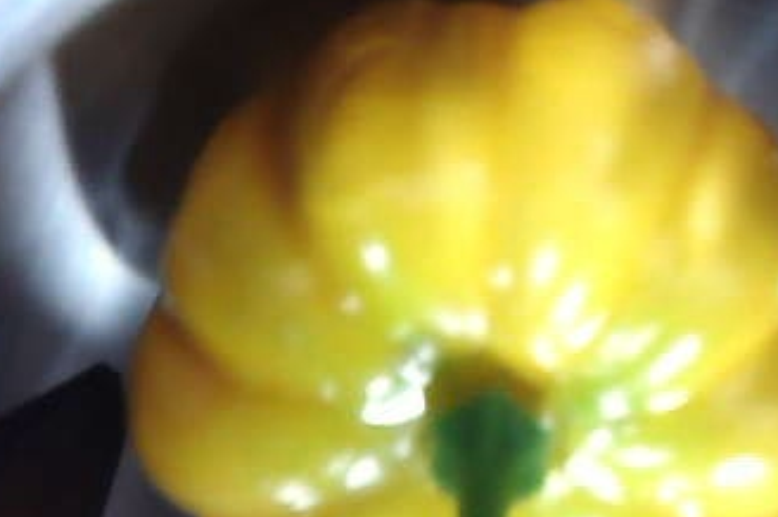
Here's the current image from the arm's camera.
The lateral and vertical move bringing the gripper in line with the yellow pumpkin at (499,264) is 0.3 cm to the left and 2.9 cm up.
